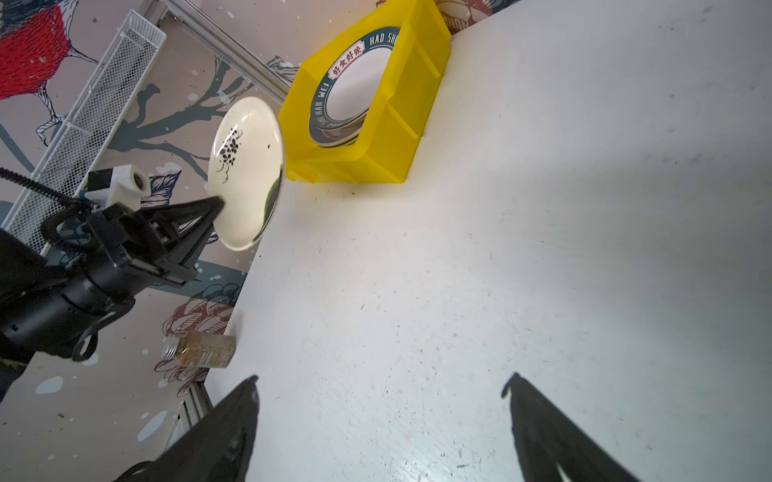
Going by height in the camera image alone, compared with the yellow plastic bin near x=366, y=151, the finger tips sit lower.
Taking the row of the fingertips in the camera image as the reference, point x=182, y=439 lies below it.
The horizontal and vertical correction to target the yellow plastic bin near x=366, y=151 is 1.8cm left and 2.8cm up.
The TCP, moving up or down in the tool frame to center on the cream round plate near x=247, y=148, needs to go 3.0cm up.
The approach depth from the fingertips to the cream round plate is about 27.9cm.
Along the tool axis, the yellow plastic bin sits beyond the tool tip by 26.6cm.
